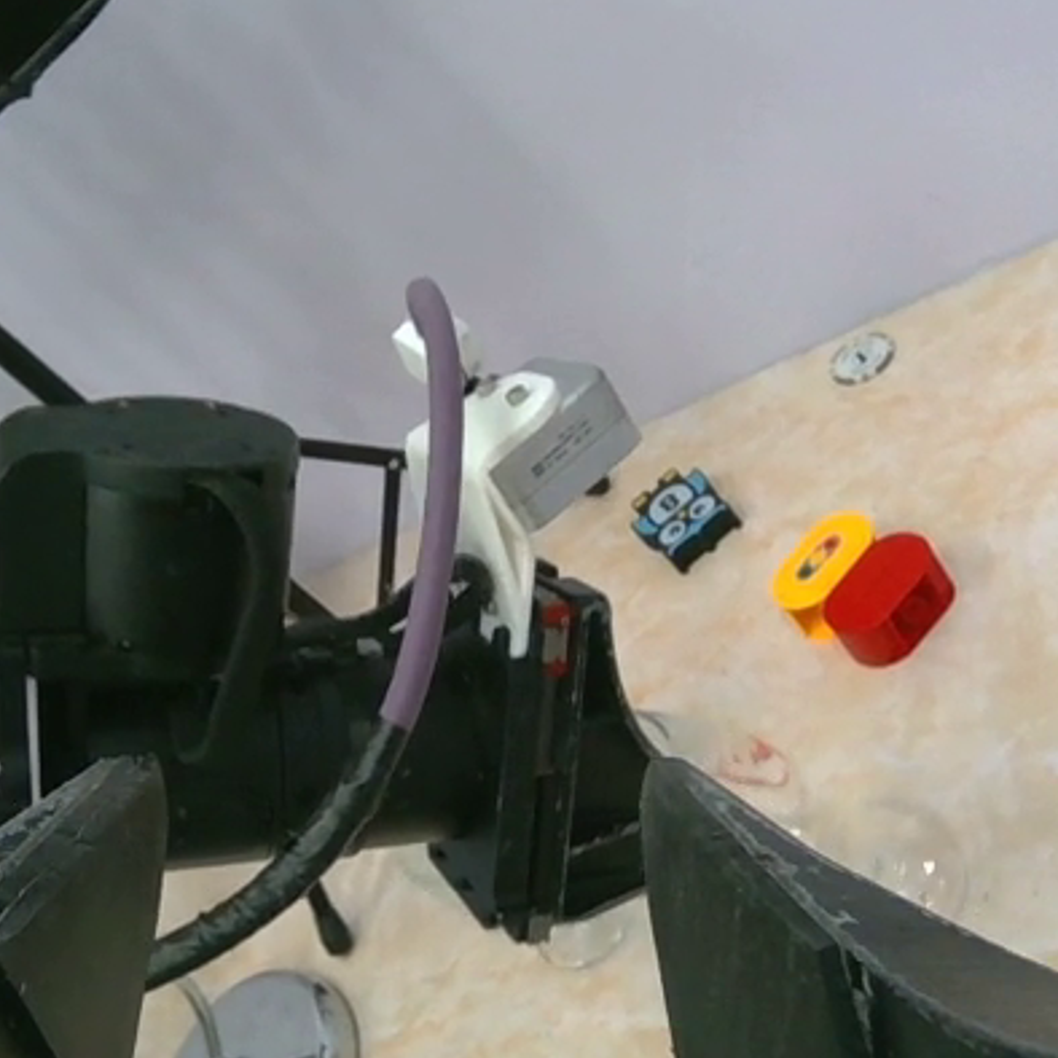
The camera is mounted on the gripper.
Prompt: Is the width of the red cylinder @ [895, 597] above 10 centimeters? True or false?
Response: False.

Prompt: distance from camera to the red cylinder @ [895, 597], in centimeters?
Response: The depth is 55.9 centimeters.

